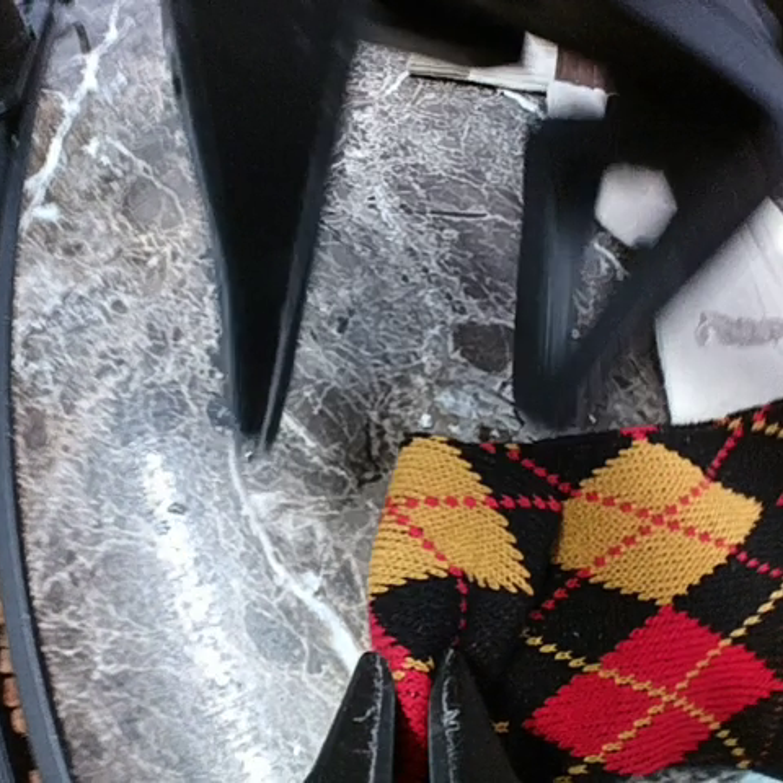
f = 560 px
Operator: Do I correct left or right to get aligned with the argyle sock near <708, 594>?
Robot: For the argyle sock near <708, 594>, it's right.
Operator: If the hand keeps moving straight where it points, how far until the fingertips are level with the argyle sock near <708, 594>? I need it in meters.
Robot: 0.013 m forward.
